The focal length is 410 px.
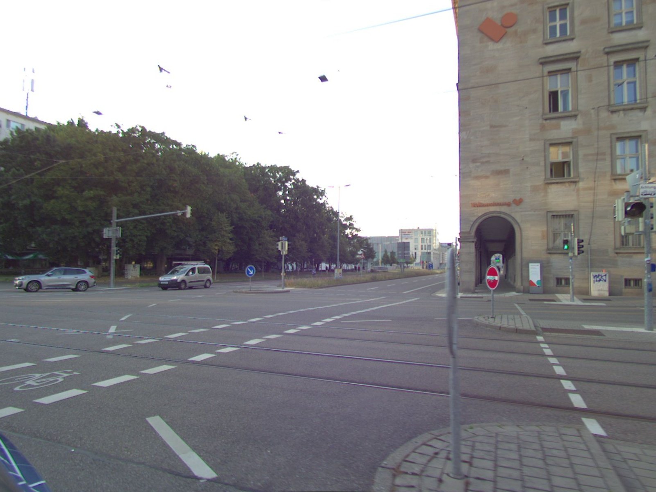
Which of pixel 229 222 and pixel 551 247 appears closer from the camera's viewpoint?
pixel 551 247

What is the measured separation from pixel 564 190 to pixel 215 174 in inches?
1381

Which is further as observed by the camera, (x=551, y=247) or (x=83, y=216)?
(x=83, y=216)

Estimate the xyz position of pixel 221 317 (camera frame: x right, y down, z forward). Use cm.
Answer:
(-324, 212, 1242)

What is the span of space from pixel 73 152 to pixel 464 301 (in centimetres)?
3606

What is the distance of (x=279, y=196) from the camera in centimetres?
6964

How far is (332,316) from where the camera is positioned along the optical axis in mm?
12699

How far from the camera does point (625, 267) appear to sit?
22650 millimetres

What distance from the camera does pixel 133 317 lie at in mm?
12366

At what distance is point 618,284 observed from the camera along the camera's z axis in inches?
894

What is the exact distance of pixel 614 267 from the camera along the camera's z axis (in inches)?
900

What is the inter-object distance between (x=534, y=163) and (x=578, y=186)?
2687 millimetres

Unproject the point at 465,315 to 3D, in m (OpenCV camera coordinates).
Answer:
(4.60, 2.27, 13.64)

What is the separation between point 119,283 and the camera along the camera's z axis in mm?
39319

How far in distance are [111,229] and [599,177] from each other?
36966mm

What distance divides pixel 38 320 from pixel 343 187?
28.4 meters

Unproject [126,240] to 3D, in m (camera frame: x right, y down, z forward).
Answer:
(-20.22, -0.48, 40.99)

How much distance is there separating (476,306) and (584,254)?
31.3 ft

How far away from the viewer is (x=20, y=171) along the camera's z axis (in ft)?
116

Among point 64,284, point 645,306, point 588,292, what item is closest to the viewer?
point 645,306

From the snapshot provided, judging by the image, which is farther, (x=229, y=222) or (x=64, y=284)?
(x=229, y=222)

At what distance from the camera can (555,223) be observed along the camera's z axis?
24324mm

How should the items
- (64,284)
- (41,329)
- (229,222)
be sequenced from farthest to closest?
(229,222), (64,284), (41,329)
